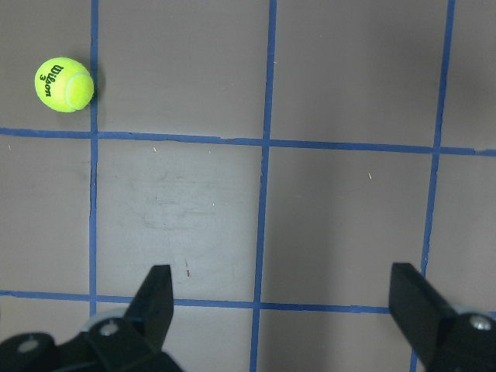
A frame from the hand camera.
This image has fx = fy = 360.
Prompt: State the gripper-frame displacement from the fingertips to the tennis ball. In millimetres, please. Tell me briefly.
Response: Move the gripper 250 mm to the left, 97 mm up and 302 mm forward.

